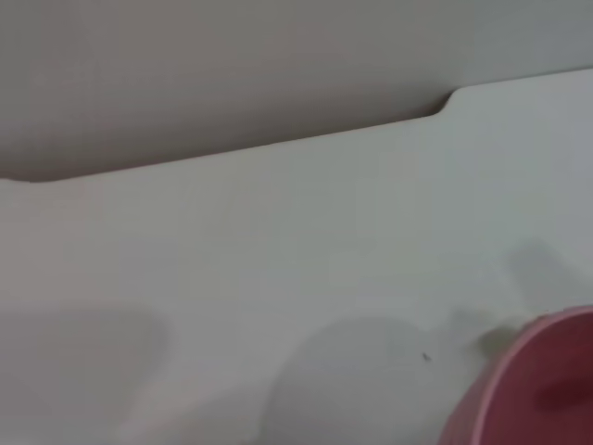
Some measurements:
quick q: the spot at pixel <92, 202> under 7 inches from the cam?
Answer: no
distance from camera to the spot at pixel <227, 318>? Use inches.
Answer: 11.7 inches
Compared with the spot at pixel <470, 70>, is the spot at pixel <254, 82> closer to the camera?
Answer: yes
Need the closer of the spot at pixel <329, 188> and the spot at pixel <347, 362> to the camera.
Answer: the spot at pixel <347, 362>
Tell me the distance between the camera and the spot at pixel <498, 180>. Use inches.
Answer: 17.2 inches
